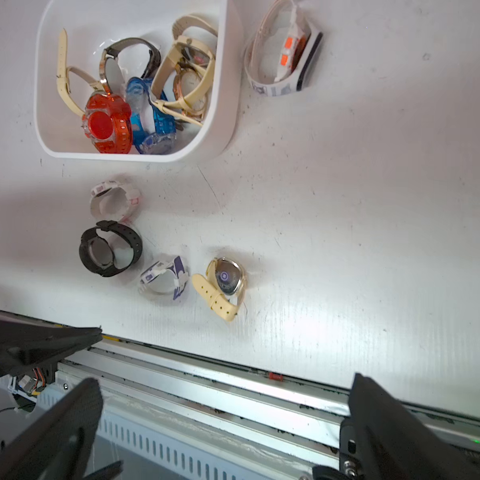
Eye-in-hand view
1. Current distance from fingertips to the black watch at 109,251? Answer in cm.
30.5
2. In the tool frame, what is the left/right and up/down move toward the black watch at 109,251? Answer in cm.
left: 16.3, down: 8.3
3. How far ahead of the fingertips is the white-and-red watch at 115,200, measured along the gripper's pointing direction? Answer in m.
0.273
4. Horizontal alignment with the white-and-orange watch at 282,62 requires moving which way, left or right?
right
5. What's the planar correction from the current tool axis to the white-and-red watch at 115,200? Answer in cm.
left: 15.5, down: 2.7
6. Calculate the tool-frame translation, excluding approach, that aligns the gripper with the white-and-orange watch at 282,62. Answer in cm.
right: 4.1, up: 11.2
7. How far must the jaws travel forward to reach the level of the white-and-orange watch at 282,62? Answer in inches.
8.2
